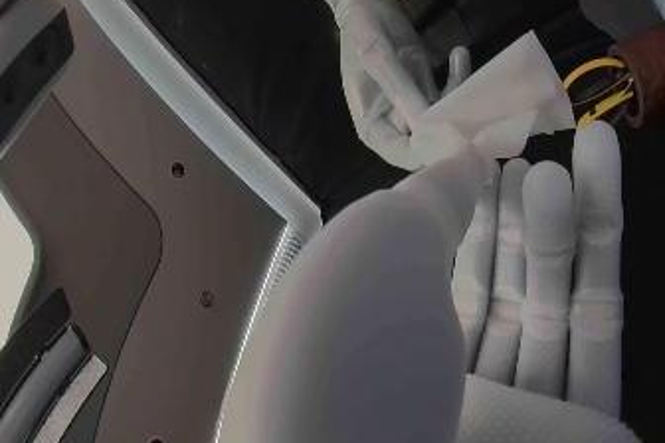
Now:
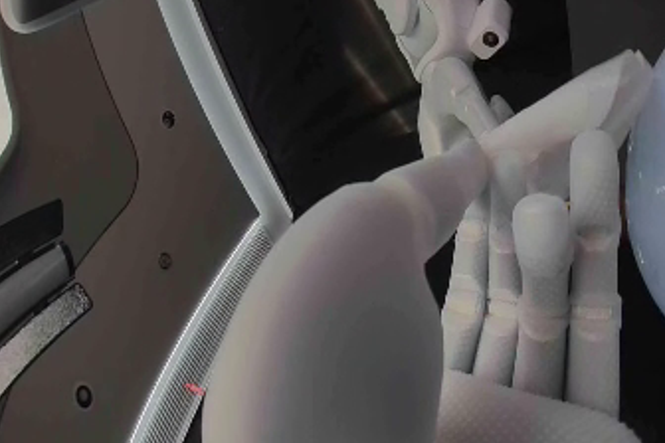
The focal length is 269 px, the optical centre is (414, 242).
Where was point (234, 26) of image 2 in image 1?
[215, 57]
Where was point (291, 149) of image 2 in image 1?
[302, 148]
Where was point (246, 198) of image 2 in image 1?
[271, 212]
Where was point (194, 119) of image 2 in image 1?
[202, 159]
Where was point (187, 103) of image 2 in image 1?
[191, 148]
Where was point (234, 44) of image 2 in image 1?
[220, 73]
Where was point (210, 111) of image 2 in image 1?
[216, 145]
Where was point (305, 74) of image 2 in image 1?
[293, 70]
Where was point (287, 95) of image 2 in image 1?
[283, 98]
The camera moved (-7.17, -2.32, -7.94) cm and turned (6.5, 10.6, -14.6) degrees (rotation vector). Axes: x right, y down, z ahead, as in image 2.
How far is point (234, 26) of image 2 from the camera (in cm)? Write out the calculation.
Match in image 1: (215, 57)
Lens distortion: too large to triangulate
Depth ~ 98.9 cm
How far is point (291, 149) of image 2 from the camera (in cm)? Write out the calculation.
Match in image 1: (302, 148)
Lens distortion: too large to triangulate
Depth ~ 137.4 cm
